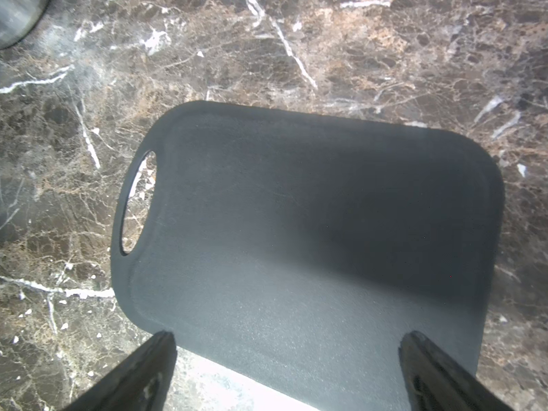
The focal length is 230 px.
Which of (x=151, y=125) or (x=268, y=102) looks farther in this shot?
(x=151, y=125)

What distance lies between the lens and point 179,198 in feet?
0.703

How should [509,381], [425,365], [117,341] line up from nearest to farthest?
1. [425,365]
2. [509,381]
3. [117,341]

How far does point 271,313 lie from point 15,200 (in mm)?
322

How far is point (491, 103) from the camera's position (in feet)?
0.530

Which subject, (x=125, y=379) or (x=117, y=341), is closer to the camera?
(x=125, y=379)

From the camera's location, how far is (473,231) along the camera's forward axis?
0.507 feet

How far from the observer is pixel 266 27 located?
219 millimetres

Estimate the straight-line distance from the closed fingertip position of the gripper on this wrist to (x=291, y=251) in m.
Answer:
0.092

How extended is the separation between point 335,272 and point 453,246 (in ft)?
0.275

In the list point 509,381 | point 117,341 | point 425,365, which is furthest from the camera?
point 117,341

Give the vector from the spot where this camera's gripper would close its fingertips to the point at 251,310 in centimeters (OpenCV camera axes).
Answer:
(-2.3, 2.7, 9.3)

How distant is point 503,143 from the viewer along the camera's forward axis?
0.157m

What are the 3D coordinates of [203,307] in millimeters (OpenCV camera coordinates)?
(-60, 81, 198)

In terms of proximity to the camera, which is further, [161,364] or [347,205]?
[347,205]

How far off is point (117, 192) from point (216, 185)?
11.5cm

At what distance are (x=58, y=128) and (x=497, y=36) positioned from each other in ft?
1.410

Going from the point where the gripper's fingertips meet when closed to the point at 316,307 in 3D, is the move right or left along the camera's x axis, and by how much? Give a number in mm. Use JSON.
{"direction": "right", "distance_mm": 28}

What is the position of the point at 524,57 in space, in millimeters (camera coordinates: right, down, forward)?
(180, -99, 158)

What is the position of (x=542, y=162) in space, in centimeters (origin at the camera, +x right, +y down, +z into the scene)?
(18.4, -2.8, 15.0)

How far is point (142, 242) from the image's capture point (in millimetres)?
222

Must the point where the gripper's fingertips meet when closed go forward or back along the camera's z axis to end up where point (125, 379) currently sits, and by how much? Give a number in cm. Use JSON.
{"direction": "back", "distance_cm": 2.2}

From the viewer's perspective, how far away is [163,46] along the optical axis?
9.92 inches

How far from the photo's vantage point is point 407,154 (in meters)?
0.171

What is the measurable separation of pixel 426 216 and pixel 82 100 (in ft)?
1.204

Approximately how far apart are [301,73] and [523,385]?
26.5 centimetres

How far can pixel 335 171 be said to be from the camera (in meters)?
0.182
